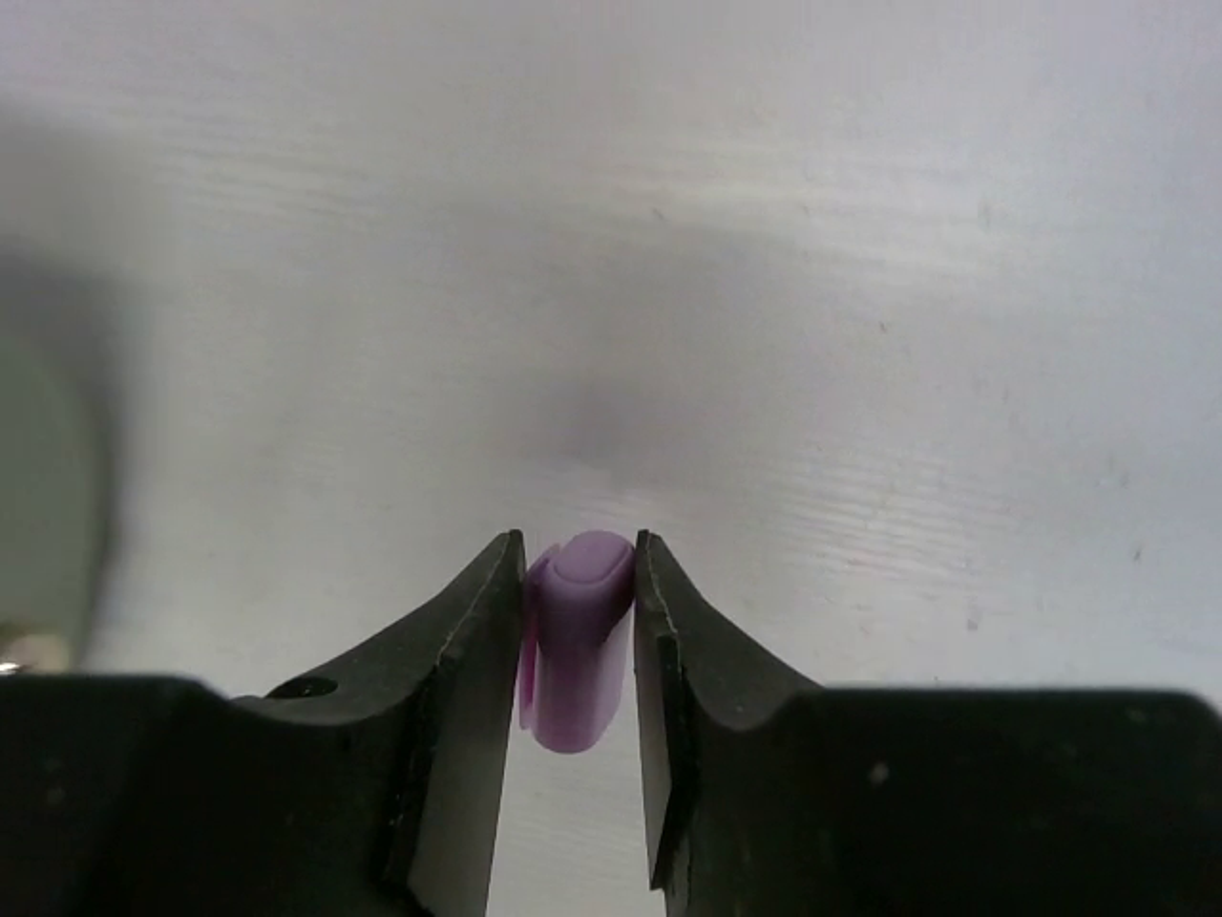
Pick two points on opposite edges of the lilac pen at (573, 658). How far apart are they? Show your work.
Real size ≈ 4.3 cm
Opposite edges: (567, 752), (583, 533)
Apparent size = √((583 − 567)² + (752 − 533)²) = 220 px
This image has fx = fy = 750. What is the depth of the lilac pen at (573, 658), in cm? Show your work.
Depth = focal length × real size ÷ apparent size = 750 × 4.3 ÷ 220 = 14.7 cm
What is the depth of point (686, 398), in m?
0.217
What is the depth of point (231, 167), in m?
0.217
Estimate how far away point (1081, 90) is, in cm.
18.6
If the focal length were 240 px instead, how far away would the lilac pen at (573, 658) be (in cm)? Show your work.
Depth = focal length × real size ÷ apparent size = 240 × 4.3 ÷ 220 = 4.7 cm
